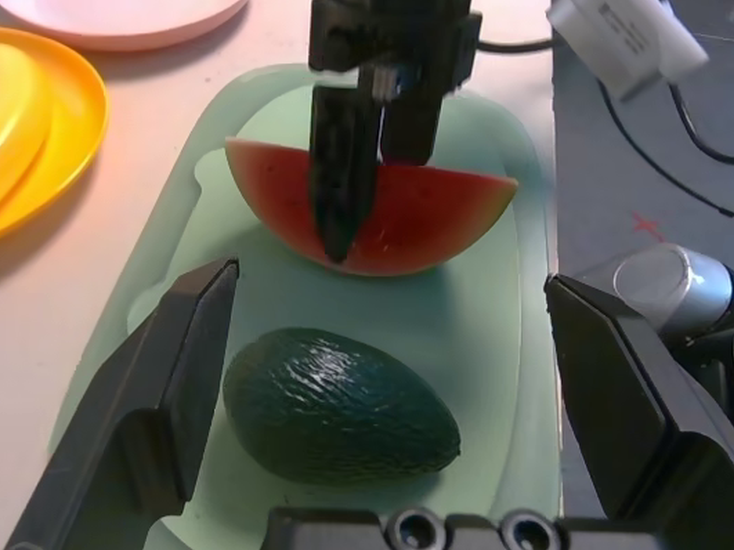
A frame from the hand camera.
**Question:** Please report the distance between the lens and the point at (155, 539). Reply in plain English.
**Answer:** The distance from the camera to the point at (155, 539) comes out to 18.5 centimetres.

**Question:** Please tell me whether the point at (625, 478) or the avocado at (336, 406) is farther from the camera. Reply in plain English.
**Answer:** When the point at (625, 478) and the avocado at (336, 406) are compared by camera distance, the farther is the avocado at (336, 406).

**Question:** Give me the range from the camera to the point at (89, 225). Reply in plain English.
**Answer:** Measured from the camera, the point at (89, 225) is 27.0 centimetres away.

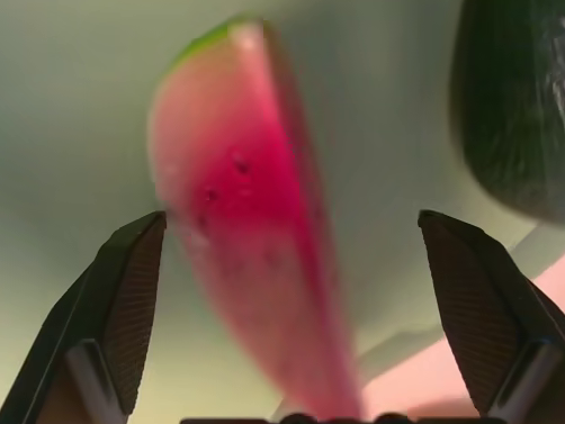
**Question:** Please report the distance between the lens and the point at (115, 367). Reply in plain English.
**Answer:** The distance from the camera to the point at (115, 367) comes out to 8.4 centimetres.

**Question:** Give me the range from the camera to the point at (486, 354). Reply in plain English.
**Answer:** Measured from the camera, the point at (486, 354) is 9.3 centimetres away.

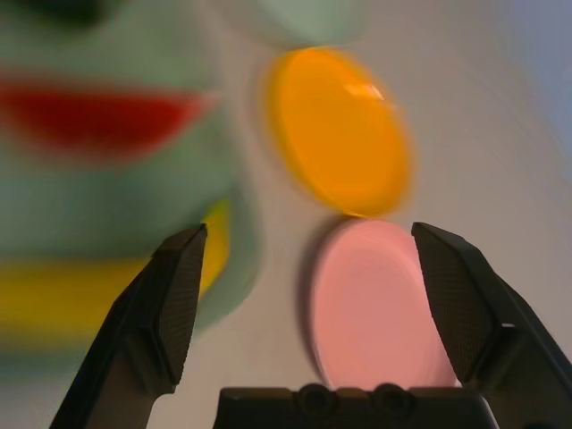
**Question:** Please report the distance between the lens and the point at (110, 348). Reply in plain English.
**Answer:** The distance from the camera to the point at (110, 348) comes out to 7.1 centimetres.

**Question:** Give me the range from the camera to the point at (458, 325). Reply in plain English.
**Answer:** Measured from the camera, the point at (458, 325) is 9.4 centimetres away.

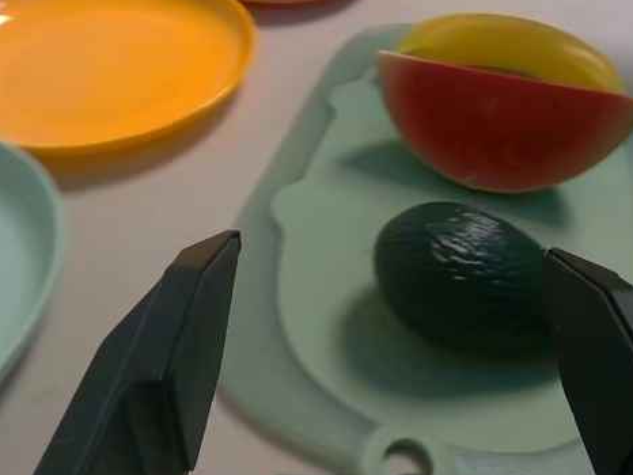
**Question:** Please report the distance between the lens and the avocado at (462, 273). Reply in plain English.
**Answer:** The distance from the camera to the avocado at (462, 273) comes out to 17.4 centimetres.

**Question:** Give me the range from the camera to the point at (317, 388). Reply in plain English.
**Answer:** Measured from the camera, the point at (317, 388) is 20.1 centimetres away.

